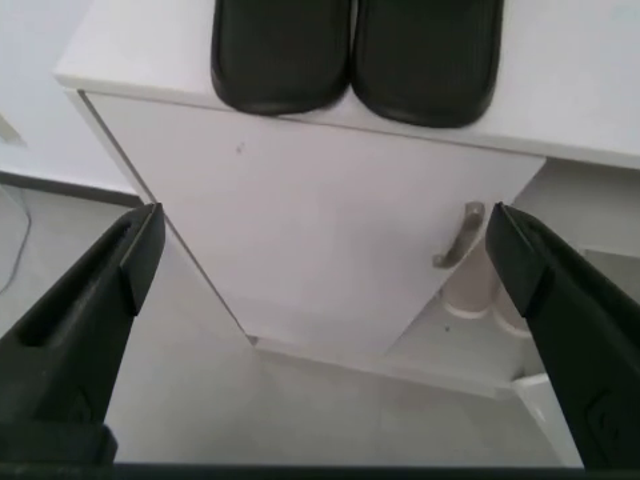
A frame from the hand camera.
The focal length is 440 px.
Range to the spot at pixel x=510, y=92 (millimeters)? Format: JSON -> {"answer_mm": 240}
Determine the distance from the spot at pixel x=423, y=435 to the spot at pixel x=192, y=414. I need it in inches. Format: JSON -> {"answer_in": 15.6}
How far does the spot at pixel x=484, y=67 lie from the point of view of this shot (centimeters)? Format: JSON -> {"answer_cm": 22.9}
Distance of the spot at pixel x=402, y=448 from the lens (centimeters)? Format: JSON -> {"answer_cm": 73.1}
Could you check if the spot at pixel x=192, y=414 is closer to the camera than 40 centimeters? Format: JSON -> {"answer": false}
